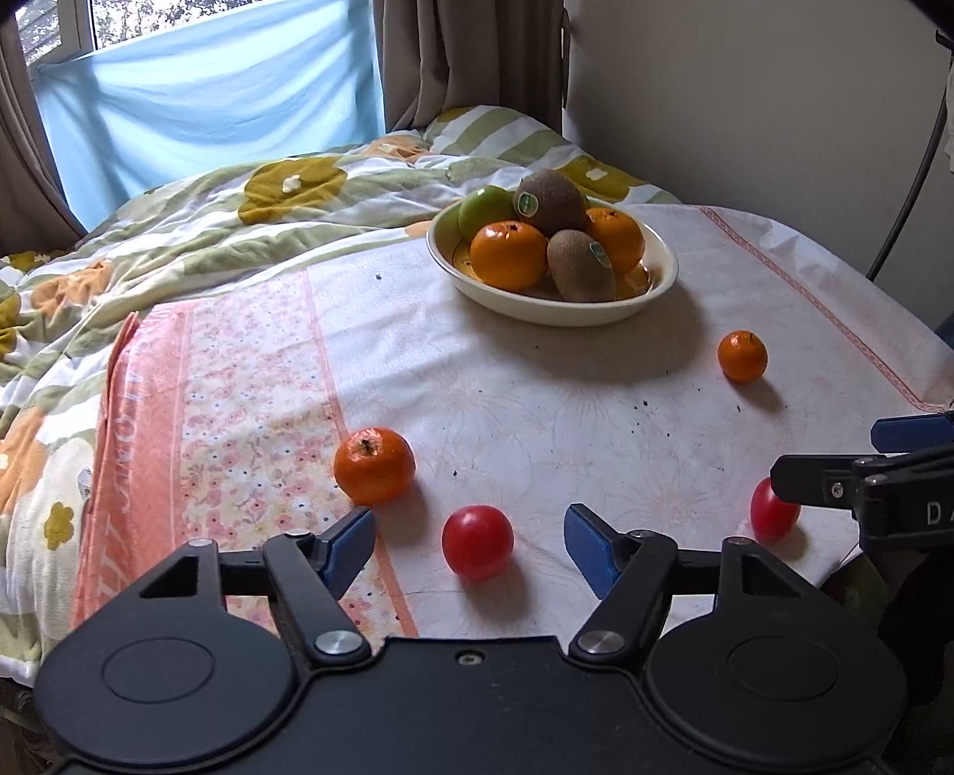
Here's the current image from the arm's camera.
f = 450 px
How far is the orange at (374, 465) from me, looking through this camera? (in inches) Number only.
8.0
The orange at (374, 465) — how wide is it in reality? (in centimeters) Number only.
3.9
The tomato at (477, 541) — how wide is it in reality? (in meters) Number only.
0.032
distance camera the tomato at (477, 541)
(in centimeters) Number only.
18.2
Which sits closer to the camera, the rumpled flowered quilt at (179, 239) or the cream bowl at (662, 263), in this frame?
cream bowl
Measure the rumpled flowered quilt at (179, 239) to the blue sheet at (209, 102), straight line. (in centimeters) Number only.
68.9
